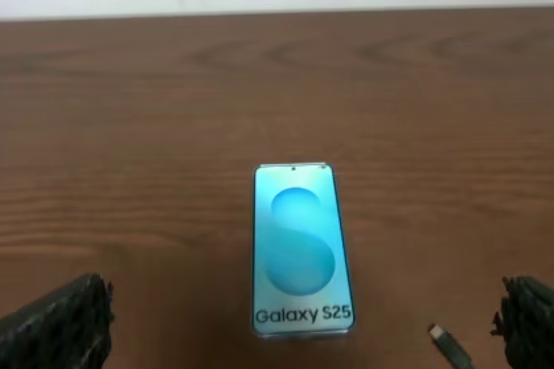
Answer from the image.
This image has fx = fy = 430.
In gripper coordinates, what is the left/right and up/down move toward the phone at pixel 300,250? left 0.002 m; down 0.135 m
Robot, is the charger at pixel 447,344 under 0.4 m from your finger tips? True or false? true
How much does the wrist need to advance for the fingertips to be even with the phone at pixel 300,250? roughly 0.182 m
